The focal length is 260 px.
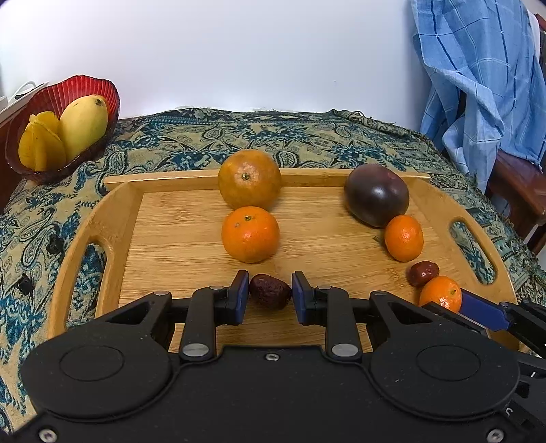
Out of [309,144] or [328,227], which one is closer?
[328,227]

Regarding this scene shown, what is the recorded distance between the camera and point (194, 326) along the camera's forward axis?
7.1cm

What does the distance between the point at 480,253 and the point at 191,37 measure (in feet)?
2.029

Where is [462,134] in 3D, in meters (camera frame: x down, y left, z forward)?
(-0.210, -0.498, 0.501)

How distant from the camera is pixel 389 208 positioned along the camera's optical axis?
20.7 cm

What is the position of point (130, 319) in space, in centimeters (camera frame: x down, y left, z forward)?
(3.8, 5.1, 7.6)

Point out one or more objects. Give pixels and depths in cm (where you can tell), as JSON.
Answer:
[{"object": "patterned cloth", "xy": [307, 140], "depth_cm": 37.8}, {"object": "dark red date", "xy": [270, 291], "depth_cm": 15.6}, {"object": "blue checked cloth", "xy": [478, 68]}, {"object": "duller orange", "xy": [249, 179], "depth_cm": 19.7}, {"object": "red bowl", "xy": [85, 92], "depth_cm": 32.5}, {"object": "wooden tray", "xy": [177, 235], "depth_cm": 20.0}]

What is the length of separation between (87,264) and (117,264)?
0.039 metres

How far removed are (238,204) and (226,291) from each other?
107mm

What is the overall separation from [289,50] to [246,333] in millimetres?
550

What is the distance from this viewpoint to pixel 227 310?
0.098 meters

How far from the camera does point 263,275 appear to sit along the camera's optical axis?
16.6 cm

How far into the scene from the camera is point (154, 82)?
0.461 meters

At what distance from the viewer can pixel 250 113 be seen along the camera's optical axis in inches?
18.88

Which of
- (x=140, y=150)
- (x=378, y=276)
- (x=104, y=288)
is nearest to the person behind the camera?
(x=104, y=288)

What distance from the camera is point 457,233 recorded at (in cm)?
24.7

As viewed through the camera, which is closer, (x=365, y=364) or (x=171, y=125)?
(x=365, y=364)

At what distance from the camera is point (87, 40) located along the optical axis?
0.340 meters
